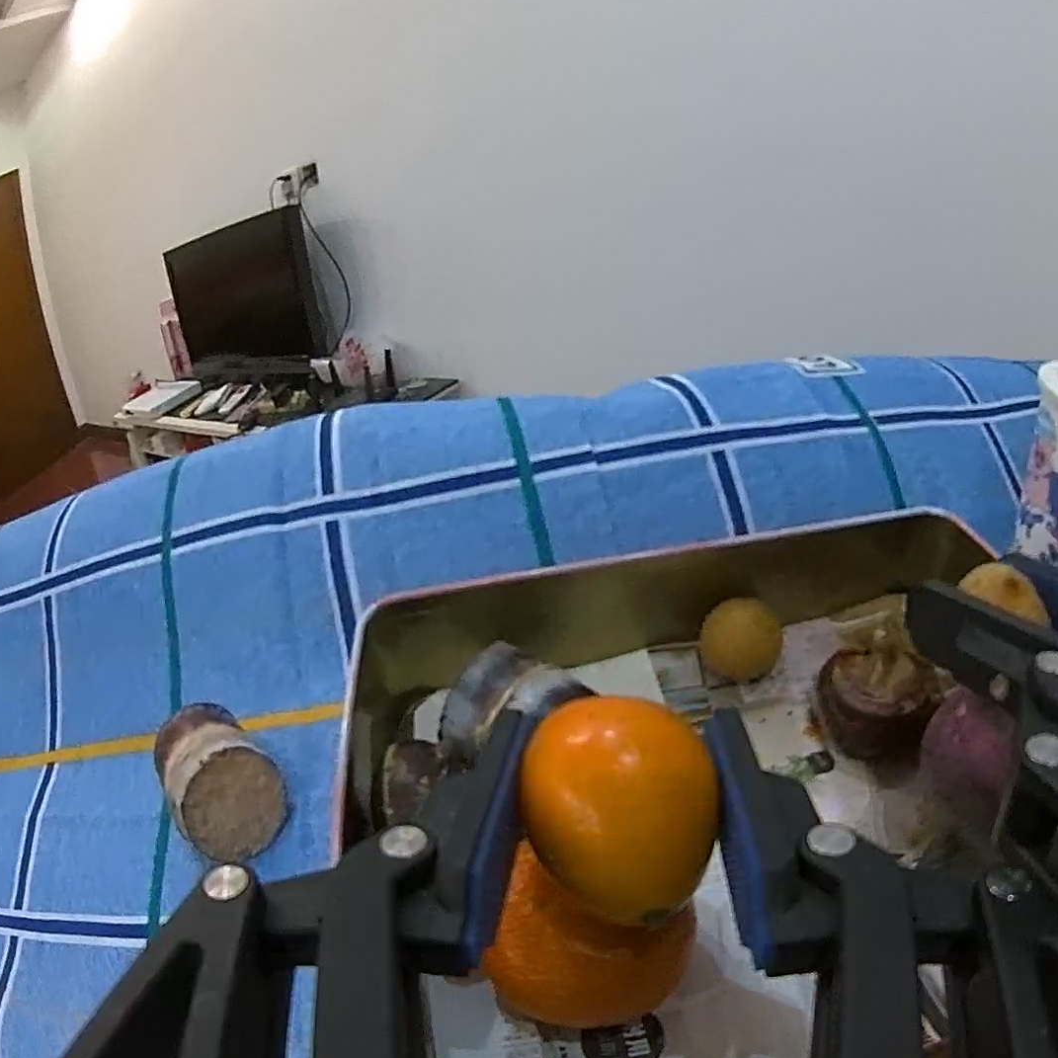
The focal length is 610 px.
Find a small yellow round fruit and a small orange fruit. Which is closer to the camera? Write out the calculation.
Small yellow round fruit: pixel (741, 633), depth ≈ 18.5 cm
Small orange fruit: pixel (614, 775), depth ≈ 9.0 cm
Compare the depths: 9.0 < 18.5
Answer: small orange fruit
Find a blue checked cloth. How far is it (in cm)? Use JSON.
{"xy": [219, 575], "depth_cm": 20.1}
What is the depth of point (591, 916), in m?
0.10
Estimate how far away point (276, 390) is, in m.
1.39
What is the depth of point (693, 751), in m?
0.10
